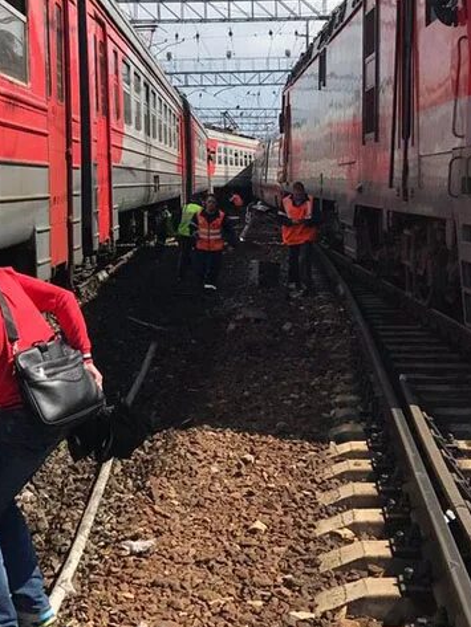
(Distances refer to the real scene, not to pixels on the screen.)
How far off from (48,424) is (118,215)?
11.8 meters

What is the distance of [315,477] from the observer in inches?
217

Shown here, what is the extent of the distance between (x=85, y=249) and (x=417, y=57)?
4.19m

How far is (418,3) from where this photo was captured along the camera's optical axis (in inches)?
300

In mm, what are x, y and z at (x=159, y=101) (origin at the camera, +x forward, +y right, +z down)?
(19847, -1442, -4039)

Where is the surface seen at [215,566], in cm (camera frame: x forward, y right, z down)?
(451, -8, 104)

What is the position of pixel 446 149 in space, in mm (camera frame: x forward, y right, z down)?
(6650, 1341, -1045)

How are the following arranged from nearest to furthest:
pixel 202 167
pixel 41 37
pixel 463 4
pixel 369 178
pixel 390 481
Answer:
1. pixel 390 481
2. pixel 463 4
3. pixel 41 37
4. pixel 369 178
5. pixel 202 167

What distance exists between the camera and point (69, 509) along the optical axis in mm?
5322

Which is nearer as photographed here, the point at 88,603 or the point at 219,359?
the point at 88,603

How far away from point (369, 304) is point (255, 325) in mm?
1323

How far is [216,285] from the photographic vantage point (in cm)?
1466

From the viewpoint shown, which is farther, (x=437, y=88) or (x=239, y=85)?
(x=239, y=85)

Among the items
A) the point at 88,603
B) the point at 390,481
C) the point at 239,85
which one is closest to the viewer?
the point at 88,603

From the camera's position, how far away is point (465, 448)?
17.8ft

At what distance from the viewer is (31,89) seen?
24.4ft

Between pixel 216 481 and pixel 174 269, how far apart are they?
11665 mm

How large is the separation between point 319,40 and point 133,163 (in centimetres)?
361

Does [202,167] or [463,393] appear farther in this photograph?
[202,167]

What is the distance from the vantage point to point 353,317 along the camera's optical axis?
9.35m

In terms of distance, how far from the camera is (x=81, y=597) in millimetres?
4201

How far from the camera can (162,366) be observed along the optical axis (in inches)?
349

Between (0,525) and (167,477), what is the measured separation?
199 centimetres
